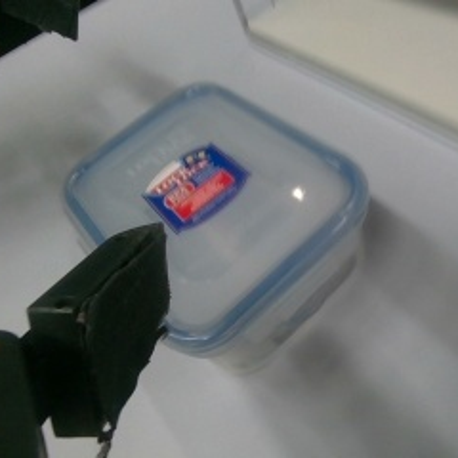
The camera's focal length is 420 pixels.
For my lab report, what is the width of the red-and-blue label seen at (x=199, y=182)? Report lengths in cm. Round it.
4 cm.
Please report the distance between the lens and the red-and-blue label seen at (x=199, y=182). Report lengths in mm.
164 mm.
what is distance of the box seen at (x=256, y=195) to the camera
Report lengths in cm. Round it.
15 cm.
